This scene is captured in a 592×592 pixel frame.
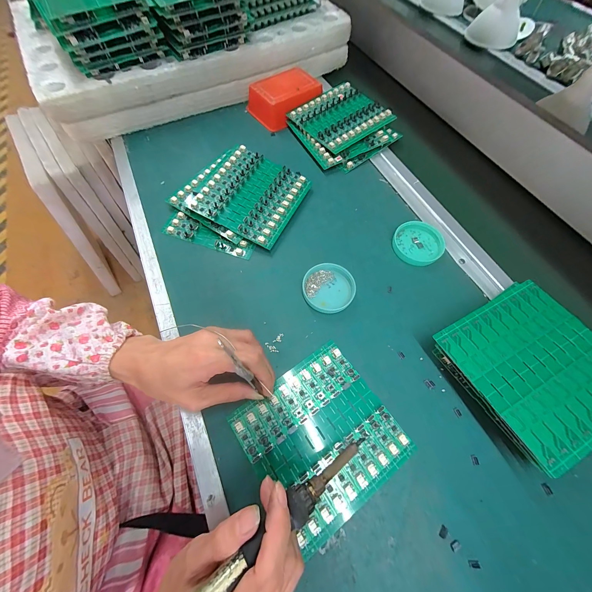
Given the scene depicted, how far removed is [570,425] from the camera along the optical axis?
21.4 cm

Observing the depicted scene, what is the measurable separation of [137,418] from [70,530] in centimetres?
16.2

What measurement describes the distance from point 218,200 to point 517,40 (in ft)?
2.710

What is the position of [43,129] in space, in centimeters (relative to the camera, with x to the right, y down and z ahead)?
(-78.0, -51.5, 77.4)

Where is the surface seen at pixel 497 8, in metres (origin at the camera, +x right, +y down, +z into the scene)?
(0.457, -0.652, 0.567)

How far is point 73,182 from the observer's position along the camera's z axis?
72.4 cm

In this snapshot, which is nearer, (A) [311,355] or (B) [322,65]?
(A) [311,355]

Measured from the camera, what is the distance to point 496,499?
9.15 inches

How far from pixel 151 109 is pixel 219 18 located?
184 millimetres

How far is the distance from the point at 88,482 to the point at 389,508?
28.1 centimetres

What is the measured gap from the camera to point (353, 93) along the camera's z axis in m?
0.457

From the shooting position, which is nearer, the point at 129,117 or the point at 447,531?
the point at 447,531

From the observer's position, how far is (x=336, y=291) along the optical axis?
32.2cm

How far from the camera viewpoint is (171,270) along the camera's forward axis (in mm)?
330

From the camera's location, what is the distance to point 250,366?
0.706 feet

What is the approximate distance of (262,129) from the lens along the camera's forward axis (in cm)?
47.9

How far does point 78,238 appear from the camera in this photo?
2.821 ft

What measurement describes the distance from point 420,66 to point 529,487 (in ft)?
2.260

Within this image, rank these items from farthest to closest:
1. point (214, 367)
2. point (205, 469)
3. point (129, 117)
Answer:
point (129, 117)
point (205, 469)
point (214, 367)

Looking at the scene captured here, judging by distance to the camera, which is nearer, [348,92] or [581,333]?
[581,333]

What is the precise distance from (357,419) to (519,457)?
162mm

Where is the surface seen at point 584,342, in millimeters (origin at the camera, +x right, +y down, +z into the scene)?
(286, 46, 248)

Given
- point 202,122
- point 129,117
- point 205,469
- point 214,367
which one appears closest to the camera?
point 214,367
